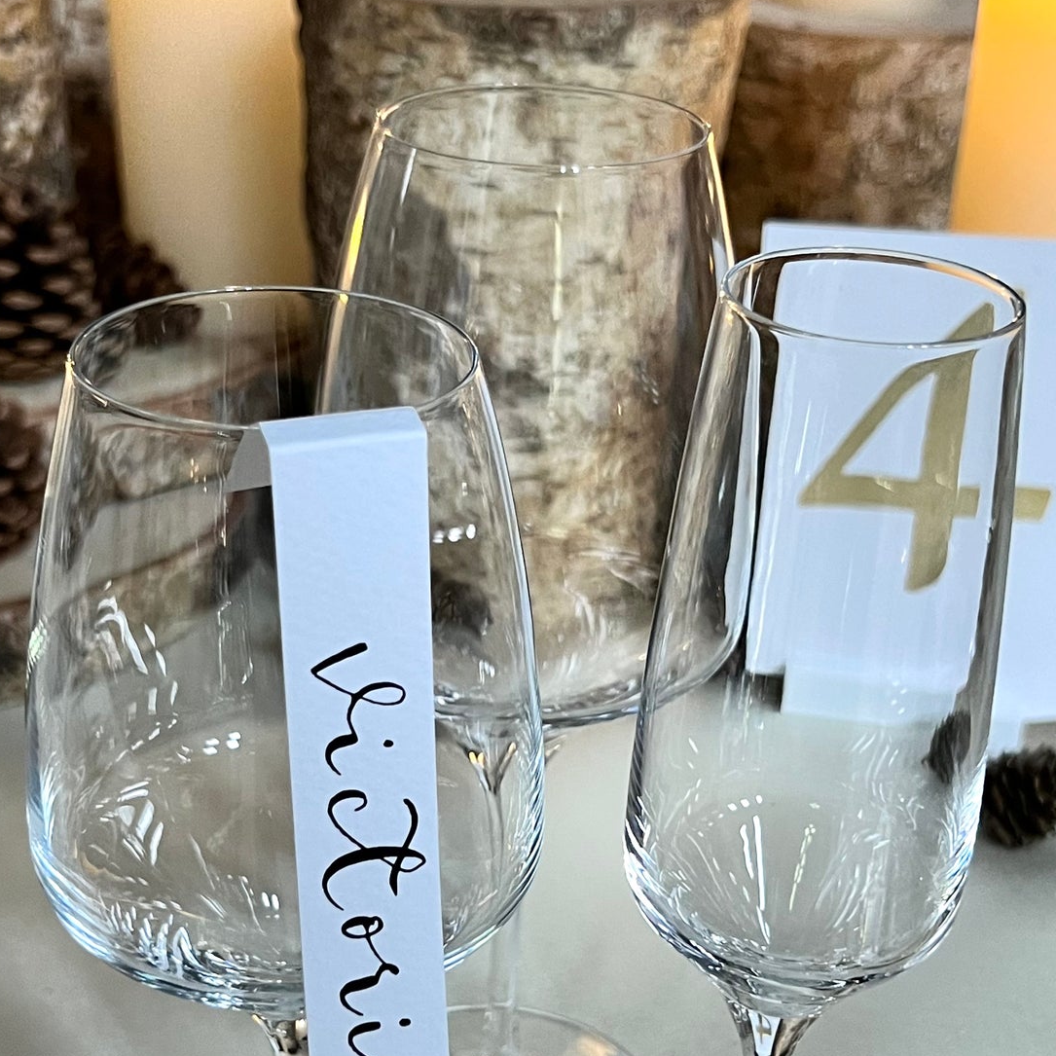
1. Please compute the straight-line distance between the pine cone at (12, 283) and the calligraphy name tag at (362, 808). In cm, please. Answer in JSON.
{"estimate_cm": 30.2}
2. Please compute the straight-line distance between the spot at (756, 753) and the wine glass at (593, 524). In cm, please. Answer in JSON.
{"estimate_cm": 6.2}
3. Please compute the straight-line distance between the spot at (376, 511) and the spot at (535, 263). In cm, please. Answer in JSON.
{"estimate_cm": 9.6}
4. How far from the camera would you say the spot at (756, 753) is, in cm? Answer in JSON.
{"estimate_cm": 48.5}
